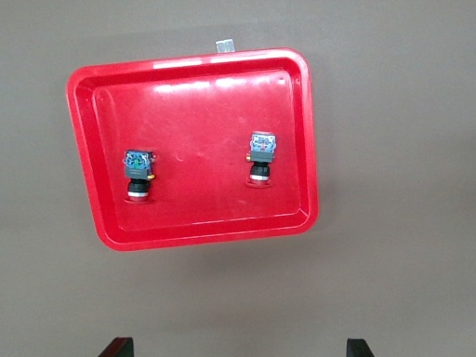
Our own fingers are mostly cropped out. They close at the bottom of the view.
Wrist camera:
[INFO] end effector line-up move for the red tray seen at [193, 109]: Left: 0.092 m / up: 0.176 m
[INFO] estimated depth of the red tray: 0.519 m
